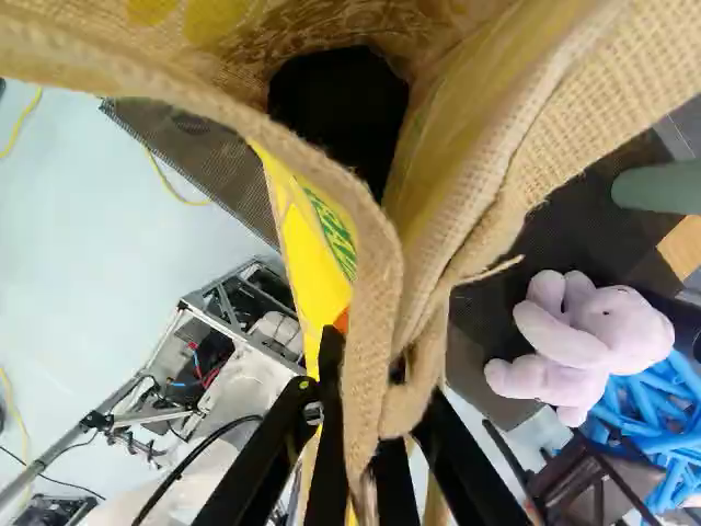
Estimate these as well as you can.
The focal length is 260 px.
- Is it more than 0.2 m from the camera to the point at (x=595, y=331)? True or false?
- true
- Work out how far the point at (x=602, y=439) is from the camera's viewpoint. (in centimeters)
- roughly 133.7 cm
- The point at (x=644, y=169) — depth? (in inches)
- roughly 17.5 in
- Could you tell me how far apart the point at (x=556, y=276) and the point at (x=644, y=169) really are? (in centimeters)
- roughly 23.3 cm
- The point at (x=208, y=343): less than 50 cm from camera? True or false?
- false
